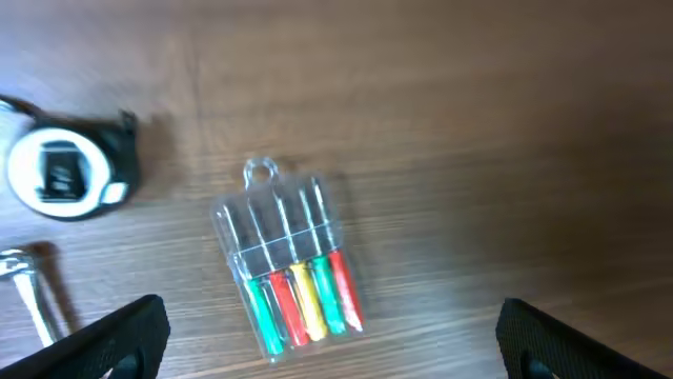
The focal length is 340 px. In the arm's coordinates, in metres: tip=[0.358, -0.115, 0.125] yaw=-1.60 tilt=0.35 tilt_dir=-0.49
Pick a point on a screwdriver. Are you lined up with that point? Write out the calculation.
Screwdriver: pixel (342, 275)
Going straight down, the gripper lands at: (301, 216)
Gap right in the picture ≈ 0.028 m
Gap up in the picture ≈ -0.042 m
Picture right, in the arm's axes = (cos(yaw), sin(yaw)) = (cos(-1.60), sin(-1.60)) = (-0.029, -1.000)
Picture up, in the arm's axes = (-sin(yaw), cos(yaw)) = (1.000, -0.029)
Move = gap right × picture right + gap up × picture up = 0.028 × (-0.029, -1.000) + (-0.042) × (1.000, -0.029) = (-0.043, -0.027) m
New position = tip + move = (0.358, -0.115) + (-0.043, -0.027) = (0.315, -0.142) m
Distance to move = √((-0.043)² + (-0.027)²) = 0.051 m
Lined up (within 0.02 m)? 0.051 ≥ 0.02, so no
